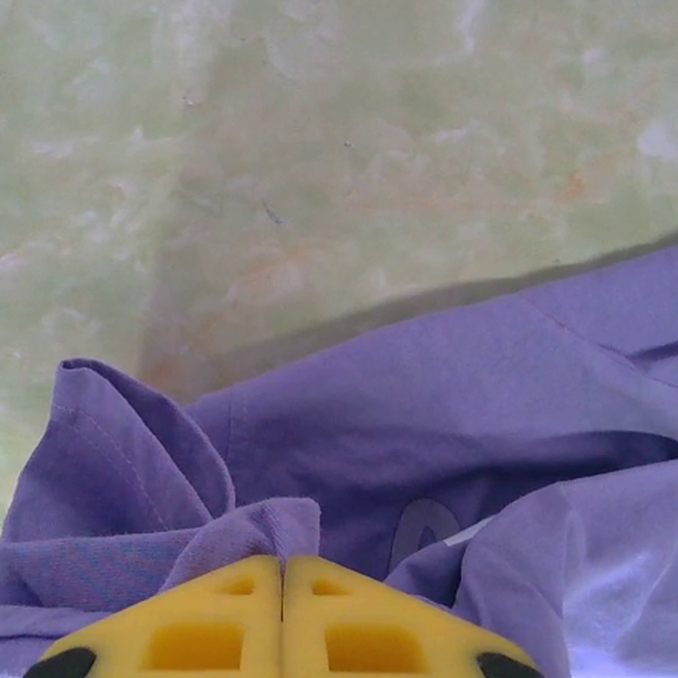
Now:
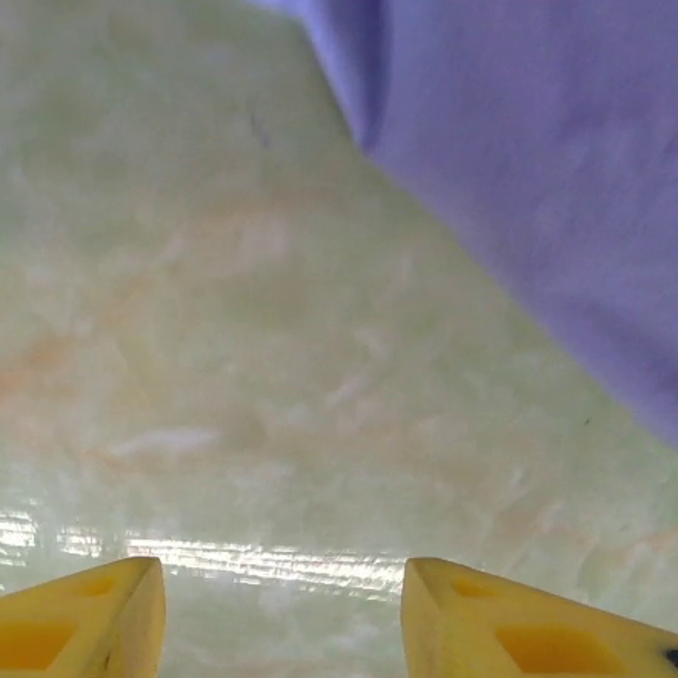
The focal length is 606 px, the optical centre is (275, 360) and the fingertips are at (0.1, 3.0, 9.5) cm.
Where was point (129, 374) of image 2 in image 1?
[216, 375]
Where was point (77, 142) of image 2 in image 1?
[169, 242]
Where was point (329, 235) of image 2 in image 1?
[327, 269]
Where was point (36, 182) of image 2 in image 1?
[148, 267]
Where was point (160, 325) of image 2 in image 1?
[230, 341]
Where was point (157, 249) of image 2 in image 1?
[222, 296]
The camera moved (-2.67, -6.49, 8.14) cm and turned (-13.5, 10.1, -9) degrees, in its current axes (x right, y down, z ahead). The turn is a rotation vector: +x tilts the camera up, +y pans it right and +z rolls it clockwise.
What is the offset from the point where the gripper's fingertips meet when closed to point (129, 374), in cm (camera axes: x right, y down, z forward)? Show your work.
In image 1: (216, 375)
Lens distortion: small
Without the rotation = (216, 375) rotated by (13.5, -10.1, 9) degrees = (112, 210)
Parallax in y = 210 - 374 = -164 px
Pixels from centre = 210 - 360 = -150 px
Depth = (focal length * move down - pixels from centre * move ahead) / parallax = (606 * (-6.49) - (-150) * 8.14) / (-164) = (-3932.94 - (-1221)) / (-164) = -2711.94 / (-164) = 16.5 cm
Right of the camera = (x - centre x) * depth / focal length = (129 - 275) * 16.5 / 606 = -4.0 cm
Down from the camera = (y - centre y) * depth / focal length = (374 - 360) * 16.5 / 606 = 0.4 cm
Offset = (right, down, depth) - fingertips = (-4.0, 0.4, 16.5) - (0.1, 3.0, 9.5) = (-4.1, -2.6, 7.0) cm
If I closed now, would that point be between the fingertips? no
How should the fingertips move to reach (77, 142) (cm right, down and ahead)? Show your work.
In image 1: (169, 242)
Lens distortion: small
Without the rotation = (169, 242) rotated by (13.5, -10.1, 9) degrees = (75, 47)
Parallax in y = 47 - 142 = -95 px
Pixels from centre = 47 - 360 = -313 px
Depth = (focal length * move down - pixels from centre * move ahead) / parallax = (606 * (-6.49) - (-313) * 8.14) / (-95) = (-3932.94 - (-2547.82)) / (-95) = -1385.12 / (-95) = 14.6 cm
Right of the camera = (x - centre x) * depth / focal length = (77 - 275) * 14.6 / 606 = -4.8 cm
Down from the camera = (y - centre y) * depth / focal length = (142 - 360) * 14.6 / 606 = -5.3 cm
Offset = (right, down, depth) - fingertips = (-4.8, -5.3, 14.6) - (0.1, 3.0, 9.5) = (-4.9, -8.3, 5.1) cm
If I closed now, would that point be between the fingertips? no
